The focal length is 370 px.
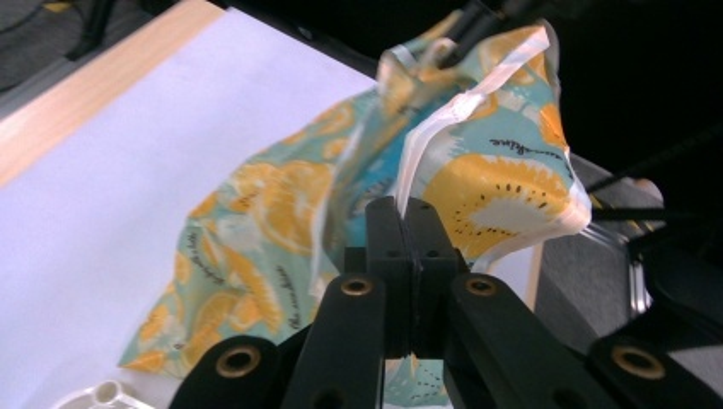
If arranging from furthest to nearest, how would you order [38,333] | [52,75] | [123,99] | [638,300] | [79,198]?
[638,300], [52,75], [123,99], [79,198], [38,333]

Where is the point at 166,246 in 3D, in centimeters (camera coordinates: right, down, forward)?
(-17.9, 3.8, 33.7)

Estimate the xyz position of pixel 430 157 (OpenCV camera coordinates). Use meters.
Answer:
(0.021, -0.015, 0.115)

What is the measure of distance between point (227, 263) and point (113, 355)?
11.6 cm

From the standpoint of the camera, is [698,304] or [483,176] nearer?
[483,176]

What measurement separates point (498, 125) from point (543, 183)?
2.5 centimetres

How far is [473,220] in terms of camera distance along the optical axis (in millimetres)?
125

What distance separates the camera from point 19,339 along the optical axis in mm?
276

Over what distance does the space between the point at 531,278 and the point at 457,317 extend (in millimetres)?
418

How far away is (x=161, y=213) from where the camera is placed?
350 mm

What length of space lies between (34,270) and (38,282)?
1.1 cm

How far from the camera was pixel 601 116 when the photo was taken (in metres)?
1.252

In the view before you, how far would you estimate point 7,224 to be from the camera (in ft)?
1.020

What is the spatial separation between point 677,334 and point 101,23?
1.594 meters

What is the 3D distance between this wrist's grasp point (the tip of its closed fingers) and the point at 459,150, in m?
0.032

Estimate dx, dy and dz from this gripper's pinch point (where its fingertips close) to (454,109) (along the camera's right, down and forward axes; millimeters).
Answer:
(19, -37, 1)

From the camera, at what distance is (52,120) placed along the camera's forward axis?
1.229 feet

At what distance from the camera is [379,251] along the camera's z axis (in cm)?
8.3

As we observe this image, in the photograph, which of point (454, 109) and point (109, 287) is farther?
point (109, 287)

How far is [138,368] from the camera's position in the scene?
0.278 meters

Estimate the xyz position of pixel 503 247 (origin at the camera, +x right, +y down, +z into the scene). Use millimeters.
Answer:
(53, 16, 139)

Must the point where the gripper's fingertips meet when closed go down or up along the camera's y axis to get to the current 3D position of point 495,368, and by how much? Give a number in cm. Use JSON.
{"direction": "down", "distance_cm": 1.7}

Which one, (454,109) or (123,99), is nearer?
(454,109)

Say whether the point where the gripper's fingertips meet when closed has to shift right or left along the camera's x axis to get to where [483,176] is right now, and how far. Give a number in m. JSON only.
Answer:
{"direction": "right", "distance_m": 0.027}

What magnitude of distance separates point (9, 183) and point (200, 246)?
198mm

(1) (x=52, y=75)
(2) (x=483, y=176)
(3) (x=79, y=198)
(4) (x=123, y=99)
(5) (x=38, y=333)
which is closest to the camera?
(2) (x=483, y=176)

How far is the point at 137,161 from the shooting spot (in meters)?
0.368
